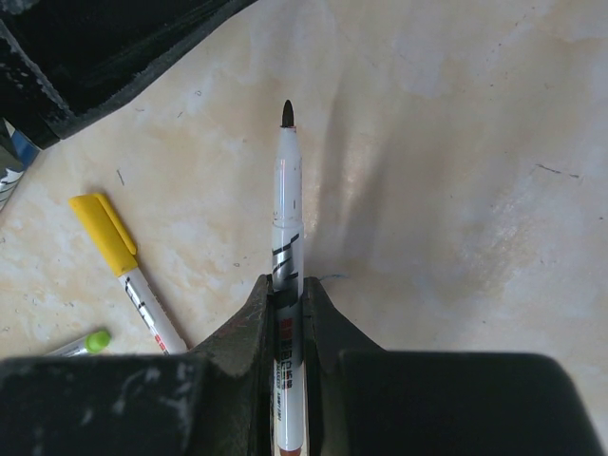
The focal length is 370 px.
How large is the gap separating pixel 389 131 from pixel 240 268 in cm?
8.3

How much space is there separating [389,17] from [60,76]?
96 mm

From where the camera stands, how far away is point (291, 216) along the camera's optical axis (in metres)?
0.112

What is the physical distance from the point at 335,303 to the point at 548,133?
0.308ft

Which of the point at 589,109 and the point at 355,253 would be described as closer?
the point at 589,109

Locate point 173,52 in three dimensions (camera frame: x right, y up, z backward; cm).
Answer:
(-2.9, 4.0, -8.3)

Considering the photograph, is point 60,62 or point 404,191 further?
point 404,191

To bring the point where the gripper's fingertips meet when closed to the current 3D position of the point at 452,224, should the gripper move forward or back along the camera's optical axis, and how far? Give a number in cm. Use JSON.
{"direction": "back", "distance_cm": 2.0}

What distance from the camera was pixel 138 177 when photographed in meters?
0.165

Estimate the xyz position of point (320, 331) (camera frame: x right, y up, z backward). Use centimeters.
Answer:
(0.4, -2.4, -8.9)

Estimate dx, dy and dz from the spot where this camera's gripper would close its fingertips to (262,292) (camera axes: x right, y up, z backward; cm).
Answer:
(-1.0, 0.0, 2.8)

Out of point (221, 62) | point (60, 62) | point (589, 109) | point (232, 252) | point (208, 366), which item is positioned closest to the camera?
point (208, 366)

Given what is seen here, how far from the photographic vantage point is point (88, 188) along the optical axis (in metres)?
0.175

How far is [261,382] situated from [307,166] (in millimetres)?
84

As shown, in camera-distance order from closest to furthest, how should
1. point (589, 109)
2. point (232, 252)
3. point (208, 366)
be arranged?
point (208, 366) → point (589, 109) → point (232, 252)

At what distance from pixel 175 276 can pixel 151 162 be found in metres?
0.053

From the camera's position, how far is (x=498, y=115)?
116 millimetres

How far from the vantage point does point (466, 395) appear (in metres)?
0.032

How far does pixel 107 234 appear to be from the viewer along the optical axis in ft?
0.555

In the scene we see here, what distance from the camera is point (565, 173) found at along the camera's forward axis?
0.375ft

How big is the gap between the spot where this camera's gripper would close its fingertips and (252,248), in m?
0.023

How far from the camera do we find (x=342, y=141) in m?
0.133

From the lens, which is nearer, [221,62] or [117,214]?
[221,62]

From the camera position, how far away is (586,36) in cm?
10.4

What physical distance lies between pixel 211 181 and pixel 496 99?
4.24 inches

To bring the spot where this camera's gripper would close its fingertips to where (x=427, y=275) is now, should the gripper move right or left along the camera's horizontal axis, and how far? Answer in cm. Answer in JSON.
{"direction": "right", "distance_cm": 4.9}

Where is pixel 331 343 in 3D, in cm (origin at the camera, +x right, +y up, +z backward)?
(0.6, -2.5, -8.1)
